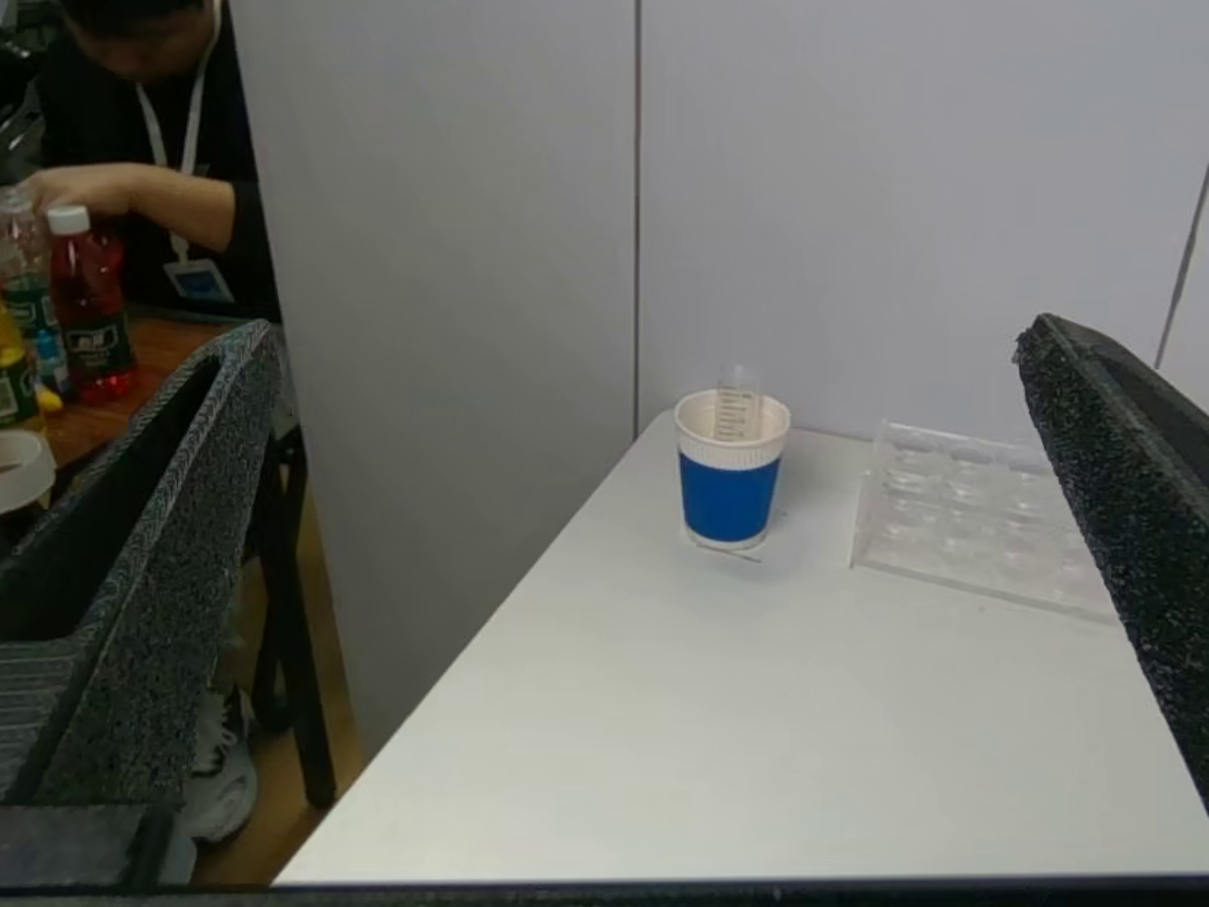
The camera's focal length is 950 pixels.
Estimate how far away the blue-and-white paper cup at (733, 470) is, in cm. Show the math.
Physical size ≈ 6.5 cm
Edges: (679, 470), (777, 470)
Apparent size = 777 - 679 = 98 px
Distance = focal length * physical size / apparent size = 950 * 6.5 / 98 = 63.0 cm
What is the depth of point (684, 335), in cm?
83.8
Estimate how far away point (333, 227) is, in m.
0.963
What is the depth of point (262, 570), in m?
1.237
